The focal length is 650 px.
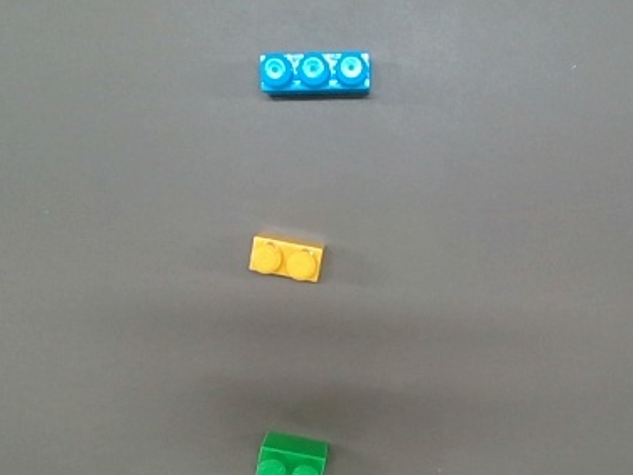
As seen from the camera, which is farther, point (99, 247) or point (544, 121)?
point (99, 247)

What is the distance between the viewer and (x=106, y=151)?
0.62 meters

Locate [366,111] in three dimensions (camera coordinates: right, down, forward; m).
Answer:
(0.047, -0.115, 0.601)

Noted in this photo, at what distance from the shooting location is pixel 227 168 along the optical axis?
61.7 centimetres

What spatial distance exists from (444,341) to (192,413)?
260mm

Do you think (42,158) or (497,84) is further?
(42,158)

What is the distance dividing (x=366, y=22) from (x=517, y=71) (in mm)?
144

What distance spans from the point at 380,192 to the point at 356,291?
97mm

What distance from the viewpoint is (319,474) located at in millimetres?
603

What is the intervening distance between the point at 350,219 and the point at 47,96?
299 millimetres

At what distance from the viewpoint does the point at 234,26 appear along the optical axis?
59.9 centimetres

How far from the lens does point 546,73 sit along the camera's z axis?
584 millimetres

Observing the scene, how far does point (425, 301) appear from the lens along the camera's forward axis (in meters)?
0.62

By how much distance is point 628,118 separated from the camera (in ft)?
1.92

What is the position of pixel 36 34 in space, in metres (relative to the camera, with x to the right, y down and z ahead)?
(-0.252, -0.183, 0.613)

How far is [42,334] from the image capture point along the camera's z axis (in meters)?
0.65

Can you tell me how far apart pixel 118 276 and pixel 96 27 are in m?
0.23

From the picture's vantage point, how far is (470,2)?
58.1cm

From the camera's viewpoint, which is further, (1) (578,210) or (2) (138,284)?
(2) (138,284)

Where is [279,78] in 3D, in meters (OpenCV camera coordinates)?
(-0.030, -0.134, 0.559)

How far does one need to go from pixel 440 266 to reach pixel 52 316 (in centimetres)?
37.9
